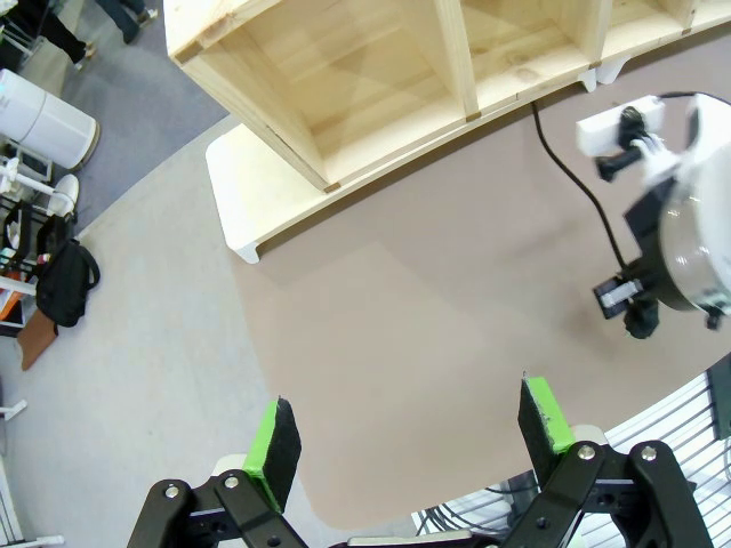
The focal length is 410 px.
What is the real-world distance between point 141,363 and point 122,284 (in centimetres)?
39.6

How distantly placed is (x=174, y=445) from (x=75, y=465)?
2.852 feet

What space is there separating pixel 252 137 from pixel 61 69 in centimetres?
357.1

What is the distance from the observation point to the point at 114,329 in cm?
170.5

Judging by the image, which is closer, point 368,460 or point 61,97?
point 368,460

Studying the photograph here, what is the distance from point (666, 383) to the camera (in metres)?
0.388

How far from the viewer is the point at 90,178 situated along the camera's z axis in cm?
197.9

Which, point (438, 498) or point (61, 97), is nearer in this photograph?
point (438, 498)

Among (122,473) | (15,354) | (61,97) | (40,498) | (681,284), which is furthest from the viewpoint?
(61,97)

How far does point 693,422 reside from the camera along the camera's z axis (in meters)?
0.469

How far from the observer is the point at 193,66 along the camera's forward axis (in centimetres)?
25.6

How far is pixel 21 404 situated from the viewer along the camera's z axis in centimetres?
190.2

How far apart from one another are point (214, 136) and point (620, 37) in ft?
5.493

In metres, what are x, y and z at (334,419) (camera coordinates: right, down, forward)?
(-0.040, 0.178, 0.507)

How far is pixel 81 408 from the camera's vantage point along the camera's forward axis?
1726 mm

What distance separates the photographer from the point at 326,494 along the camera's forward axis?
0.492 meters

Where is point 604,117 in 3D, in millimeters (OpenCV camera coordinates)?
(165, -113, 237)

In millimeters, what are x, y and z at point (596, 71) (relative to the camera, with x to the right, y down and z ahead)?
(313, -283, 448)

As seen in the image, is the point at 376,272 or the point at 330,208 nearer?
the point at 376,272

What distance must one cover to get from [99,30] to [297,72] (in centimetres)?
331.7

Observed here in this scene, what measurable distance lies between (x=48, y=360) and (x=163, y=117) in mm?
1542

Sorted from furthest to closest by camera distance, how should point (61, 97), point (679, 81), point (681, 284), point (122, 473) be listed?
point (61, 97), point (122, 473), point (679, 81), point (681, 284)

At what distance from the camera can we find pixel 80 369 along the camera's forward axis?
5.785 feet
